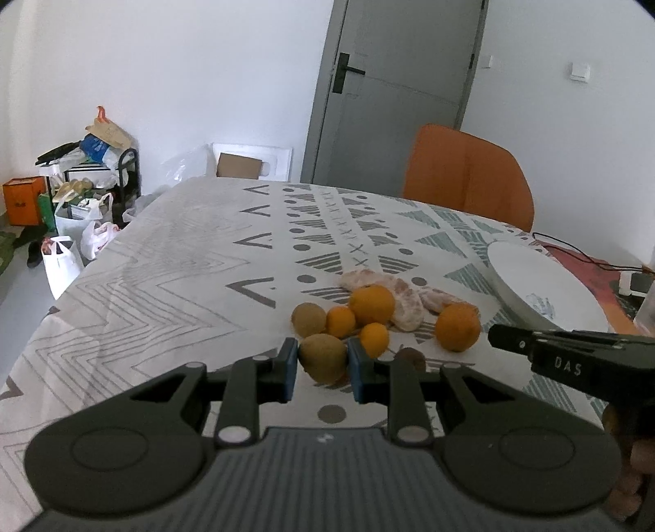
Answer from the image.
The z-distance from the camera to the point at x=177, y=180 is 1444 mm.
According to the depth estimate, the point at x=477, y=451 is 49 mm from the camera.
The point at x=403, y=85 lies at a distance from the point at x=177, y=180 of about 1363 mm.
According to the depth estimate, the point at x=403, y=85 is 1452 mm from the camera.
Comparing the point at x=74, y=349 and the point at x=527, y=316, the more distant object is the point at x=527, y=316.
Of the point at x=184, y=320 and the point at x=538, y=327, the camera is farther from the point at x=538, y=327.
